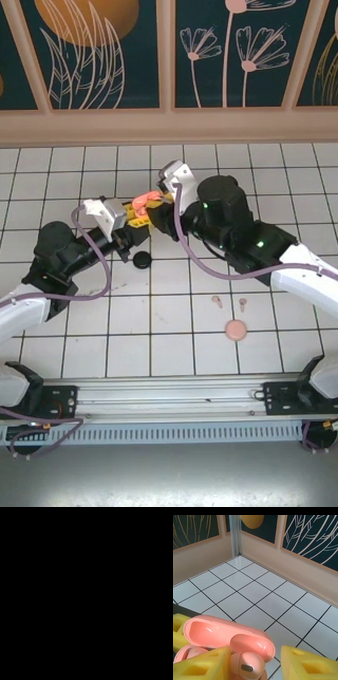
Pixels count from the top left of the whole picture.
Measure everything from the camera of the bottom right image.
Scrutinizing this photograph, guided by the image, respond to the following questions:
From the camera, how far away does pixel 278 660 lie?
39.8 cm

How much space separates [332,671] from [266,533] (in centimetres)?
66.2

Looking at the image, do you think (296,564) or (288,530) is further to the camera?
(296,564)

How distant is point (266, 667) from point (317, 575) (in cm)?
38.4

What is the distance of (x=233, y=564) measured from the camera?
73.0cm

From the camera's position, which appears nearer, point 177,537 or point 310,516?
point 310,516

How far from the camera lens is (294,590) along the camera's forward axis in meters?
0.60

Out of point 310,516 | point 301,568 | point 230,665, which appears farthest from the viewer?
point 301,568

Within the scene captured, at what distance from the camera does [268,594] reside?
0.58m

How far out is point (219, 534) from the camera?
71.5cm

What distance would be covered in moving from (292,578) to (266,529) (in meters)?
0.24

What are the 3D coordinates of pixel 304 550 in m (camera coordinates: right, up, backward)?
(0.183, 0.176, -0.559)

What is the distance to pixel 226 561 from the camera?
0.75 m

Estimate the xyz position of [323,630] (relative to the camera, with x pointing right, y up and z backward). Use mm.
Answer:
(214, -103, -470)

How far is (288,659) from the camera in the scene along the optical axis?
0.07m

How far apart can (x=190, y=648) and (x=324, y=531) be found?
0.52m

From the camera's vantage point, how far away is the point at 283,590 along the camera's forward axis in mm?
602
